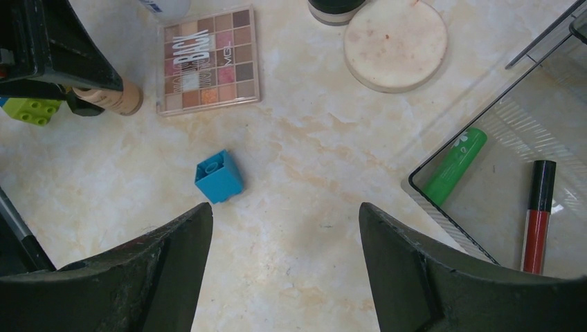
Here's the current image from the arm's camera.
In this picture, the blue cube @ (219, 180) is positioned, with respect to the green tube, to the left.
camera-frame move from the green tube @ (467, 145) to the red lip gloss @ (545, 166): 5 cm right, 2 cm down and 1 cm back
